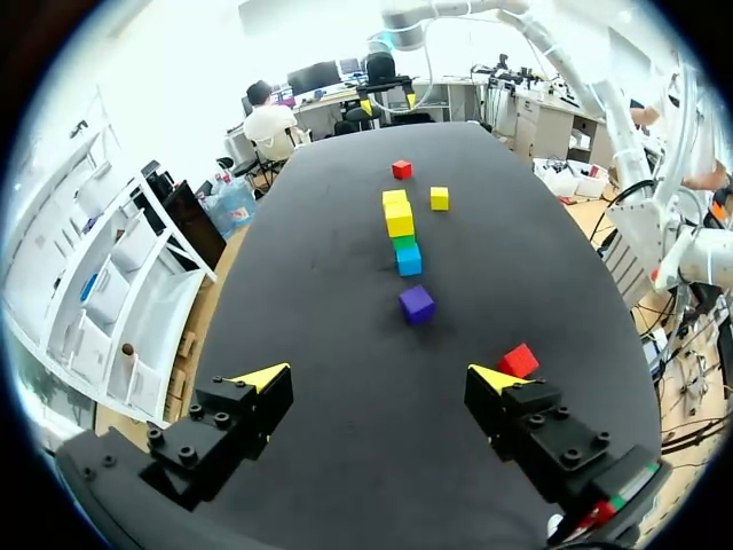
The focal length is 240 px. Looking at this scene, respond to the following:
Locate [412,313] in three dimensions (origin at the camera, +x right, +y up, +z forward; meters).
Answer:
(0.038, -0.036, 0.261)

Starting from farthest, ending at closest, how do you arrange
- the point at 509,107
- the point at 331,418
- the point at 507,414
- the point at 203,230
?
the point at 509,107 > the point at 203,230 > the point at 331,418 > the point at 507,414

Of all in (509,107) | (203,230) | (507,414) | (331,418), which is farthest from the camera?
(509,107)

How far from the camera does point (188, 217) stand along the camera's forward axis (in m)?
1.325

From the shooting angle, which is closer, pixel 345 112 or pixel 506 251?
pixel 506 251

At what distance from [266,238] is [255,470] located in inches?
15.87

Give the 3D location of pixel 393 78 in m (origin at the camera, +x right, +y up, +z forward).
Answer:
(0.037, 0.485, 0.429)

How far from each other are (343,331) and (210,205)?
201.3 cm

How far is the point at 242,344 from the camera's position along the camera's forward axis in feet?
0.980

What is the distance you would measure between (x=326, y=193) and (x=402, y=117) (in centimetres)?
262.8

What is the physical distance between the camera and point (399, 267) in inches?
12.59

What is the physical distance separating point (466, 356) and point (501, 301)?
8.9 centimetres

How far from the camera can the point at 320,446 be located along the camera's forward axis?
0.206 metres

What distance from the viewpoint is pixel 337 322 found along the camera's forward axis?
301 millimetres

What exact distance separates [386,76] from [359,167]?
0.844 feet

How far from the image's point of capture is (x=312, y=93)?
2.106m

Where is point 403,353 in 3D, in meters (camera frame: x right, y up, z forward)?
(0.029, -0.083, 0.263)

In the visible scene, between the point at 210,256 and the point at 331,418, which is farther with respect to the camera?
the point at 210,256

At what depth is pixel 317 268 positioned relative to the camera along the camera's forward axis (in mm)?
365

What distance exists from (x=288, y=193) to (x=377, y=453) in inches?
22.48

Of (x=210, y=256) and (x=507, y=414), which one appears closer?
(x=507, y=414)

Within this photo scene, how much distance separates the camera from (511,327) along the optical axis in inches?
10.13

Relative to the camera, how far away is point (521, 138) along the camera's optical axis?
1618mm
